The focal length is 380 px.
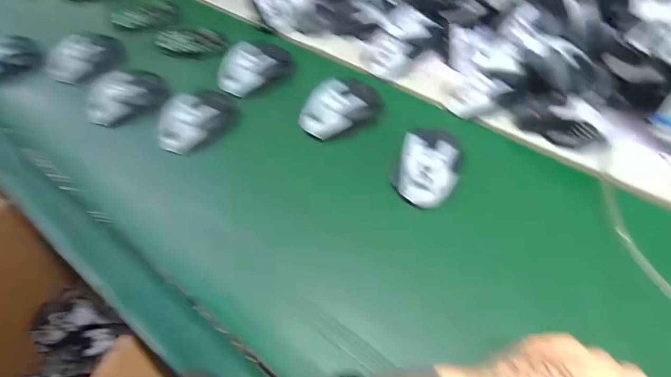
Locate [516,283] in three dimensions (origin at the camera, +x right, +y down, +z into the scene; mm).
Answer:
(324, 170, 672)

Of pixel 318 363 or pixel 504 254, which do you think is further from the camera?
pixel 504 254

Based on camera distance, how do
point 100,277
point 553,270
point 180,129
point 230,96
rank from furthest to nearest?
point 553,270 → point 230,96 → point 180,129 → point 100,277

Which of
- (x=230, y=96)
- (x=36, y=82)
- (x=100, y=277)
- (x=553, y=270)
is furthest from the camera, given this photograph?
(x=36, y=82)

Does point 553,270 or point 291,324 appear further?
point 553,270

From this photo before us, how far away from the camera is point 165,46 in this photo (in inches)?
25.42

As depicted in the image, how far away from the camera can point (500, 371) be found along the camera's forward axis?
10.43 inches

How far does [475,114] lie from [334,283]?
13.43 inches

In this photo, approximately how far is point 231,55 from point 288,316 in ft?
1.330

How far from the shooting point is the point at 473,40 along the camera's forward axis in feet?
1.865

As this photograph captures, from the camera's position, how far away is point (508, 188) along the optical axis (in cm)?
68.7

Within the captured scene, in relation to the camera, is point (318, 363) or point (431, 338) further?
point (431, 338)

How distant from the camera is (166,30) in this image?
67.8 cm

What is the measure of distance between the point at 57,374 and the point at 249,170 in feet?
2.341

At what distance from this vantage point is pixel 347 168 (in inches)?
26.15

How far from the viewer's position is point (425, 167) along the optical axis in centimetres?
44.0

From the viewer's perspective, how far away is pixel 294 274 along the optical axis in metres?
0.582

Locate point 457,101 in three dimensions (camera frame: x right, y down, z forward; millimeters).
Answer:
(168, -120, 517)

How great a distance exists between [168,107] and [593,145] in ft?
1.783

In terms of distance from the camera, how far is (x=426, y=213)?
2.355ft

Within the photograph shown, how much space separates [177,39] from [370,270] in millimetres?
527

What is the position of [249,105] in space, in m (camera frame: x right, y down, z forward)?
(-0.128, -0.123, 0.559)

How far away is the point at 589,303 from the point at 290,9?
2.339 ft
